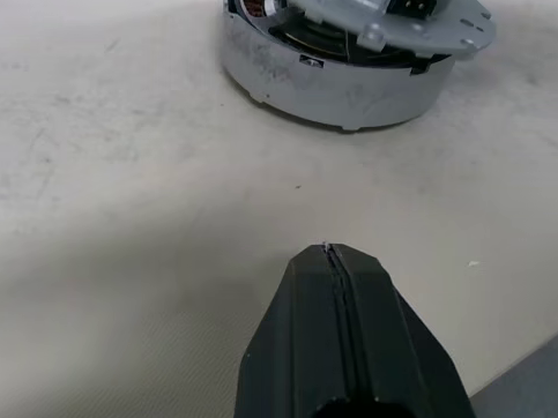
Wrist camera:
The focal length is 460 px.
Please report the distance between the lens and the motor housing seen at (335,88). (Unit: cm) 14.9
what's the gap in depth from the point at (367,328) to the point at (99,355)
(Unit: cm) 3.4
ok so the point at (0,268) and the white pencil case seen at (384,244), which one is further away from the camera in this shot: Not in the image.
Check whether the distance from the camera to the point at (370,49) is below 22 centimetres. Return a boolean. True
